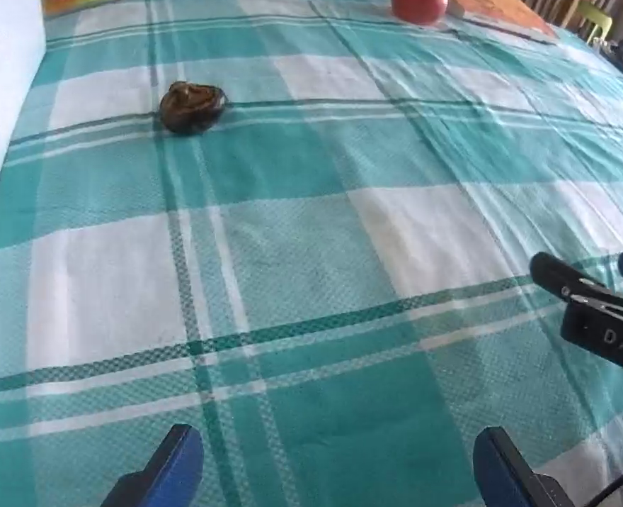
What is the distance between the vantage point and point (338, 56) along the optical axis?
0.364m

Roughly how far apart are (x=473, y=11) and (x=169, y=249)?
0.538 m

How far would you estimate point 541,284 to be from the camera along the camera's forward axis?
0.684 ft

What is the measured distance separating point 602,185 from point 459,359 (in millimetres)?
263

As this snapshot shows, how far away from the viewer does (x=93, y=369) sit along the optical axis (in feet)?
0.529

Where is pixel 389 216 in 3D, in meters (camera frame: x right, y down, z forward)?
(0.043, -0.021, 0.242)

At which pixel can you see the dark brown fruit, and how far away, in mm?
(192,107), 248 mm

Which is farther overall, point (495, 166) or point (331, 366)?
point (495, 166)

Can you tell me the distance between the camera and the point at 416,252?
0.228 metres

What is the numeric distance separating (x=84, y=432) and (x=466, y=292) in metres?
0.191

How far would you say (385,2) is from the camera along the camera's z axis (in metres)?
0.506

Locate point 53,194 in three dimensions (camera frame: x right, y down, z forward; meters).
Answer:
(-0.146, -0.038, 0.216)

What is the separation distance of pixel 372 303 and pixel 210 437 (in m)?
0.096

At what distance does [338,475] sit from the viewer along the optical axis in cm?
15.1

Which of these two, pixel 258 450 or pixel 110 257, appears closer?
pixel 258 450

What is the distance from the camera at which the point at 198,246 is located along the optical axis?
0.209 metres

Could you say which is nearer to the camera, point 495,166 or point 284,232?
point 284,232

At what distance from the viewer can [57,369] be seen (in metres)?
0.157
